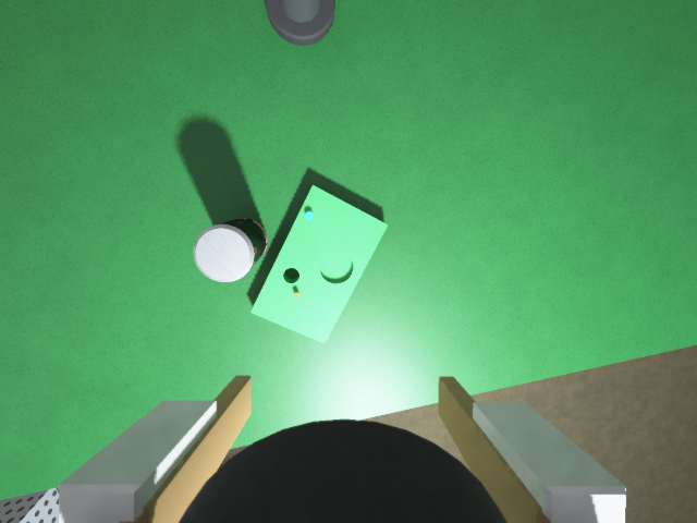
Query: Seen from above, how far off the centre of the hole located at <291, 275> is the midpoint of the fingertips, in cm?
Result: About 5.2cm
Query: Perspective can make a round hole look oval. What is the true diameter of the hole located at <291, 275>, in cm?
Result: About 2.3cm
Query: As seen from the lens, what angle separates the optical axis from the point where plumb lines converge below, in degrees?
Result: About 13°
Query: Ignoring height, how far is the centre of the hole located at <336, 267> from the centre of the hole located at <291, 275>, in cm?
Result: About 6.7cm
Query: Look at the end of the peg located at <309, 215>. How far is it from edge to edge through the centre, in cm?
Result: About 1.1cm
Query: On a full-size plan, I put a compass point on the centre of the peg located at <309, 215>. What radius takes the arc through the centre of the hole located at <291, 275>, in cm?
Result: About 9.2cm
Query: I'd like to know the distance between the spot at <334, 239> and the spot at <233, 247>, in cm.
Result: About 15.5cm
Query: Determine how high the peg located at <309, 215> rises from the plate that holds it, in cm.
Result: About 0.7cm
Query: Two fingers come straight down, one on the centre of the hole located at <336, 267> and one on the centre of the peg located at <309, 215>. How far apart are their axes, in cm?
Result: About 8.6cm
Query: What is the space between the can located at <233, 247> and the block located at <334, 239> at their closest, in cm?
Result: About 2.0cm
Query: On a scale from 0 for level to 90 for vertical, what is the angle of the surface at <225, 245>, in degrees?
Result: About 0°
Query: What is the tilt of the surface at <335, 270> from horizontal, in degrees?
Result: About 0°
